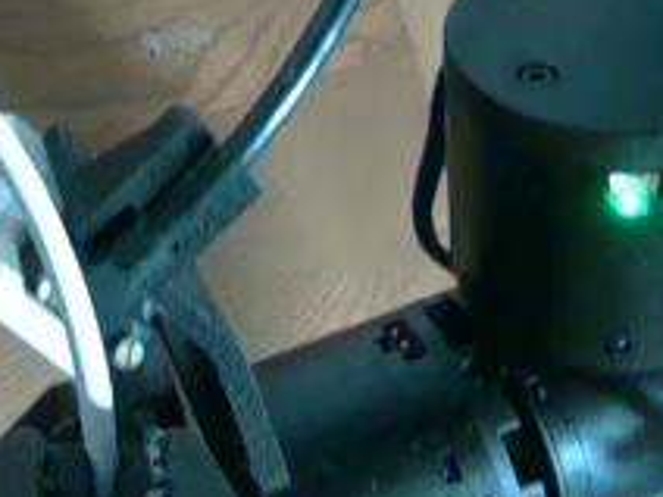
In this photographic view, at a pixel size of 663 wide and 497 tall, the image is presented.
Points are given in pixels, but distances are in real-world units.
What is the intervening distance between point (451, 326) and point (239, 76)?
1.426ft

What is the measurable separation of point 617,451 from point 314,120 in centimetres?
53.7

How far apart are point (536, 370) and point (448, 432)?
2.0 centimetres

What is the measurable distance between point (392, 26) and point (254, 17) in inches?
12.88

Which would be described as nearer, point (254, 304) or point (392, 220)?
point (254, 304)

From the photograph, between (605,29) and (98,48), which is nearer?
(605,29)

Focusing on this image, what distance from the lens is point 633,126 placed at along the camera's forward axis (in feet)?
0.53

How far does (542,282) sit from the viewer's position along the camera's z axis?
0.618ft

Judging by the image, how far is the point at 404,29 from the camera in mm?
1009

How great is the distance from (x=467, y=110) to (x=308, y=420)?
0.07 meters

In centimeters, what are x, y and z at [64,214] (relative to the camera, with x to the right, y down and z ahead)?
(-4.3, -0.5, 16.2)

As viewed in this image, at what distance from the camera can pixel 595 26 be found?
0.18 meters

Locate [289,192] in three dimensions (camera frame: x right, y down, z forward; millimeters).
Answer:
(-29, -36, 657)

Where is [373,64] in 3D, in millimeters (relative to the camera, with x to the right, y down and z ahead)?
(34, -160, 894)

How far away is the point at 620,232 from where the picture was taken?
0.572ft

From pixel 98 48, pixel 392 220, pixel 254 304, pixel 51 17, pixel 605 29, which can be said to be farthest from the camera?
pixel 392 220

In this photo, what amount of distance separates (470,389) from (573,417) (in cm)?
1.9

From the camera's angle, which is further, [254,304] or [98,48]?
[254,304]

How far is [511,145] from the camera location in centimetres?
17.1

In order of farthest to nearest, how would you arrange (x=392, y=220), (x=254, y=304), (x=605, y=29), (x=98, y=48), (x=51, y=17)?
(x=392, y=220) > (x=254, y=304) > (x=98, y=48) > (x=51, y=17) > (x=605, y=29)

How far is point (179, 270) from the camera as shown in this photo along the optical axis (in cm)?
17.6

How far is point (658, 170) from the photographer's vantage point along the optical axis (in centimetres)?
16.5

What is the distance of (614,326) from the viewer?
0.626 ft
